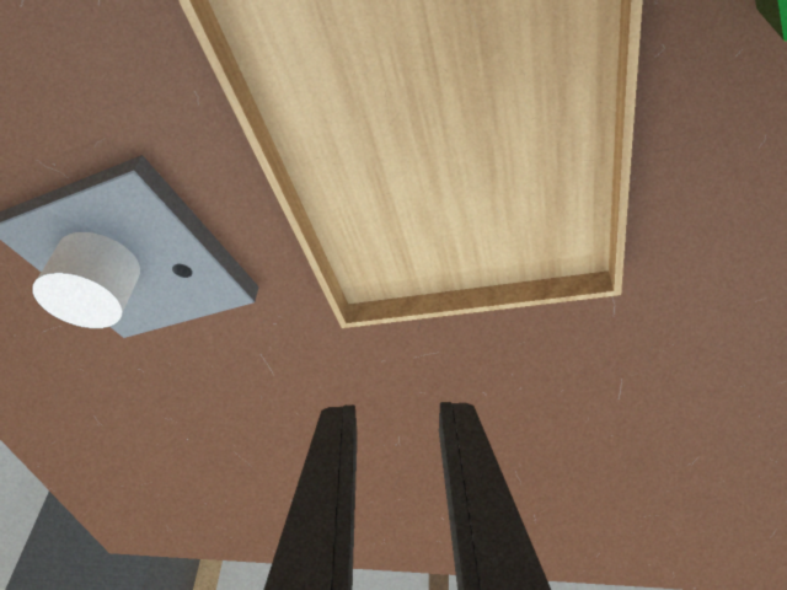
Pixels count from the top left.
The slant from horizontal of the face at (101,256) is 90 degrees.
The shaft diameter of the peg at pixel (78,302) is 2.8 cm.
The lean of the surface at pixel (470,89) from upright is 90 degrees.
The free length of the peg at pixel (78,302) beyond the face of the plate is 1.9 cm.
